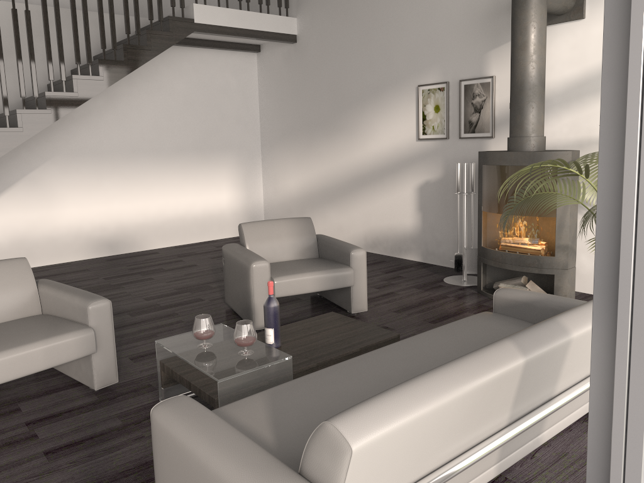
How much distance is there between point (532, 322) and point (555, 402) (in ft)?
3.06

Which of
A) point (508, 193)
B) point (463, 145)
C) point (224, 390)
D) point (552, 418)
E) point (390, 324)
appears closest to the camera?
point (552, 418)

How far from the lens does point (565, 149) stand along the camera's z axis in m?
4.42

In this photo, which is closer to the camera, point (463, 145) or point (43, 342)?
point (43, 342)

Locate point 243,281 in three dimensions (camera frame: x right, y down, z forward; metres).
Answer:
(-0.58, 0.45, 4.11)

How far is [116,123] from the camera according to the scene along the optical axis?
23.1 feet

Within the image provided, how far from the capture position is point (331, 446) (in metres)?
1.31

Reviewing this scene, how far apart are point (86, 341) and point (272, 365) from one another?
1.08 m

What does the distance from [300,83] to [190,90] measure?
1506 millimetres

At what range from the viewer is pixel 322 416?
195cm

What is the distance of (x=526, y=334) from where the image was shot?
183 cm

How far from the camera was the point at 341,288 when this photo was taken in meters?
4.46

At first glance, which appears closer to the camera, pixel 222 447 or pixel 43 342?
pixel 222 447

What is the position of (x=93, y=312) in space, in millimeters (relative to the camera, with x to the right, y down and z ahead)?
(-1251, 505, 3049)

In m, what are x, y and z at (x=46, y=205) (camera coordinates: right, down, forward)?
(-3.26, -0.17, 6.59)

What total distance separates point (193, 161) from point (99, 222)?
1514mm

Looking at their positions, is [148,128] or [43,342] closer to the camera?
[43,342]

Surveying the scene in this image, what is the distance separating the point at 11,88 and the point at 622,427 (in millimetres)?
6761

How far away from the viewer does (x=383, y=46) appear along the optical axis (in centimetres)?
628

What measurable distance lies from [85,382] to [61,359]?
36cm

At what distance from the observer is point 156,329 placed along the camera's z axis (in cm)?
419

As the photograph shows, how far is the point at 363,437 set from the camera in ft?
4.25

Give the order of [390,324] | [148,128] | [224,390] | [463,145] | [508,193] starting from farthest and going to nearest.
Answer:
[148,128], [463,145], [508,193], [390,324], [224,390]
